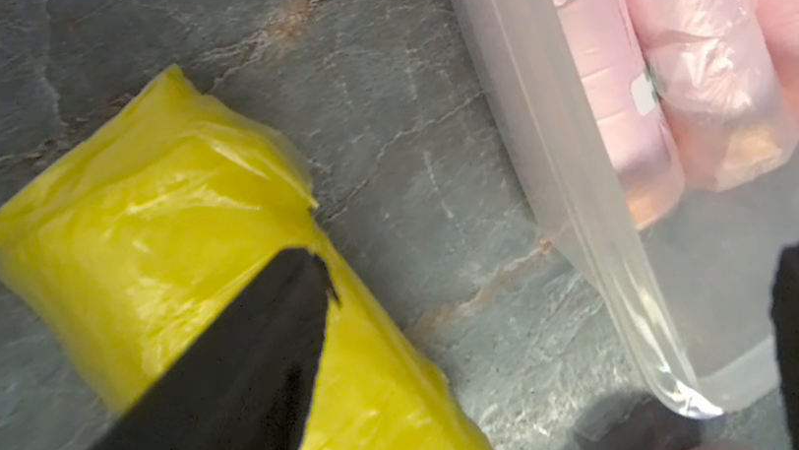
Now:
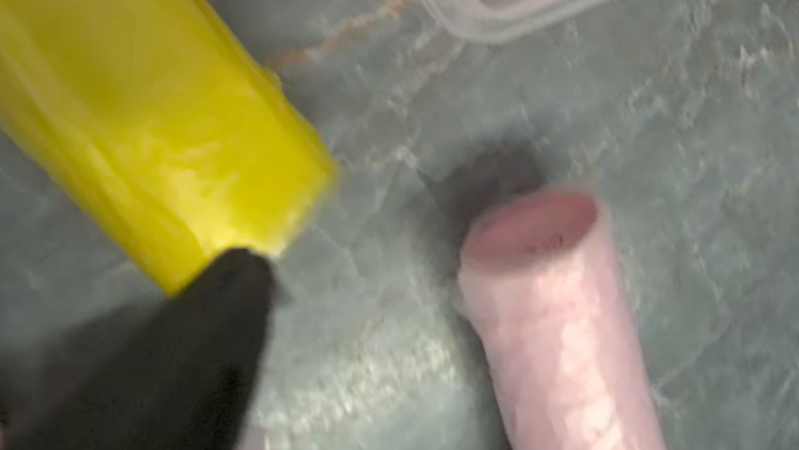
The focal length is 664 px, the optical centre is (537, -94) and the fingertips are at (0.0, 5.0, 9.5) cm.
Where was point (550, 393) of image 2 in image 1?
out of view
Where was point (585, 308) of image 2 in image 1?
out of view
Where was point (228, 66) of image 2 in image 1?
[402, 391]
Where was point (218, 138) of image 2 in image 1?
out of view
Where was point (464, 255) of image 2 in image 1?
out of view
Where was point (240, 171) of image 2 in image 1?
out of view
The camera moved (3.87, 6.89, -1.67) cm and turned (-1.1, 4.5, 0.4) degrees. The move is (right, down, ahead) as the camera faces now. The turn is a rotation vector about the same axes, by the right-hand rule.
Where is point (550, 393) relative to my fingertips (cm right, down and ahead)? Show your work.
Same point in image 1: out of view, so can't triangulate
Depth by eye ≈ 20.5 cm
Right of the camera ≈ 0.4 cm
Down from the camera ≈ 14.1 cm
Offset = (right, down, depth) - fingertips = (0.4, 14.1, 20.5) - (0.0, 5.0, 9.5) = (0.4, 9.1, 11.0) cm
Between the fingers? no
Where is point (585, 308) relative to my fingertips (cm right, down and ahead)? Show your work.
Same point in image 1: out of view, so can't triangulate
Depth by eye ≈ 20.8 cm
Right of the camera ≈ 1.5 cm
Down from the camera ≈ 11.8 cm
Offset = (right, down, depth) - fingertips = (1.5, 11.8, 20.8) - (0.0, 5.0, 9.5) = (1.5, 6.8, 11.3) cm
Between the fingers? no
